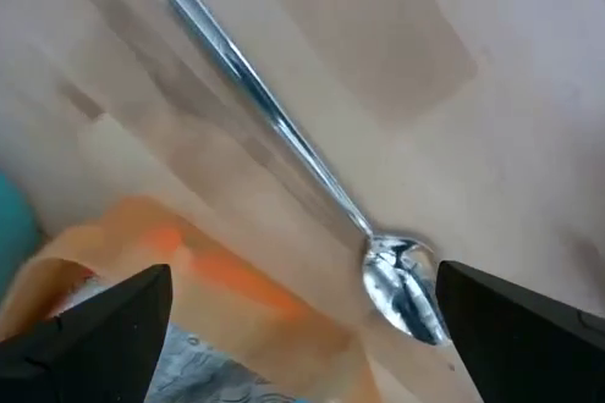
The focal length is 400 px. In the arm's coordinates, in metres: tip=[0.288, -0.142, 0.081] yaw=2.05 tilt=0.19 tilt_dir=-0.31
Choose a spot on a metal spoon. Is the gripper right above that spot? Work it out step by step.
Metal spoon: at (291, 134)
Where the gripper would land: (325, 170)
Error right in the picture ≈ -0.016 m
Error up in the picture ≈ 0.016 m
Picture right, in the arm's axes = (cos(yaw), sin(yaw)) = (cos(2.05), sin(2.05)) = (-0.461, 0.887)
Picture up, in the arm's axes = (-sin(yaw), cos(yaw)) = (-0.887, -0.461)
Move = error right × picture right + error up × picture up = -0.016 × (-0.461, 0.887) + 0.016 × (-0.887, -0.461) = (-0.007, -0.022) m
Goal = tip + move = (0.288, -0.142) + (-0.007, -0.022) = (0.281, -0.164) m
Length of the move = √((-0.007)² + (-0.022)²) = 0.023 m
Lined up (within 0.02 m)? 0.023 ≥ 0.02, so no
